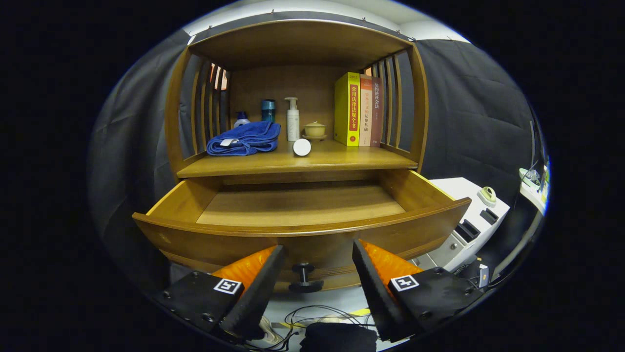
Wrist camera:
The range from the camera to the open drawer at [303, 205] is 14.7 inches.
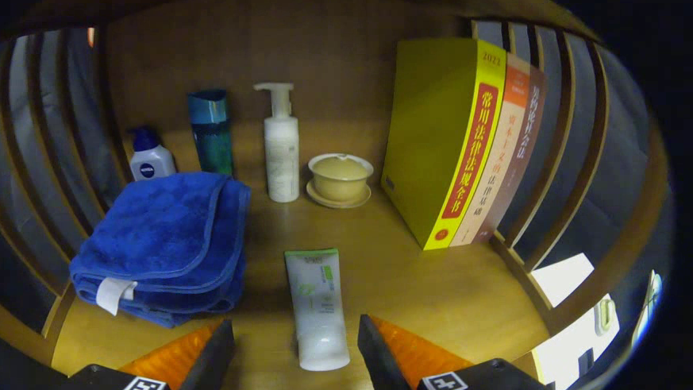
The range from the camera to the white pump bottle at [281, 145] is 12.5 inches.
